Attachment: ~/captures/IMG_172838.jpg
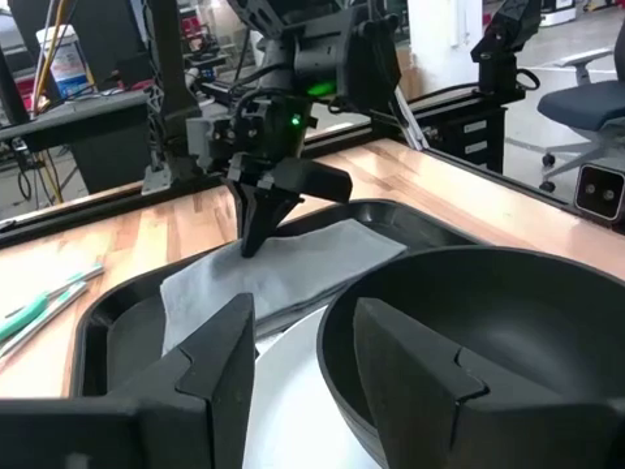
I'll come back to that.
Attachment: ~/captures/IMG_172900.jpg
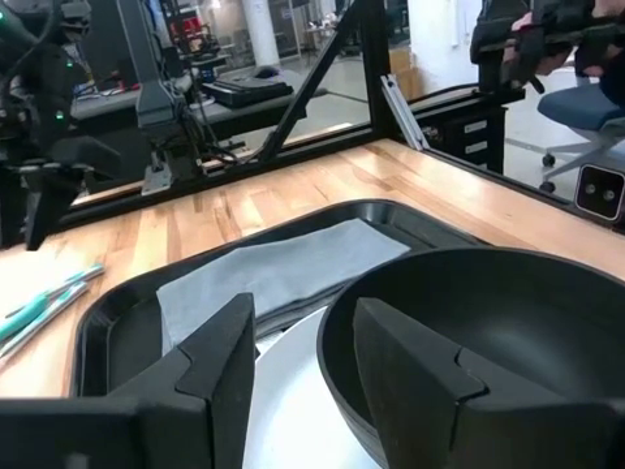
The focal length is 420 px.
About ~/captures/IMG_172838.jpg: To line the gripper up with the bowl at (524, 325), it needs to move 13.7 cm right.
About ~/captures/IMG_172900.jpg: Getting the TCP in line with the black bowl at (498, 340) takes 12.6 cm right and 8.6 cm down.
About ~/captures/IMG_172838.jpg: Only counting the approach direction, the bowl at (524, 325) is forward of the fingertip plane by 11.3 cm.
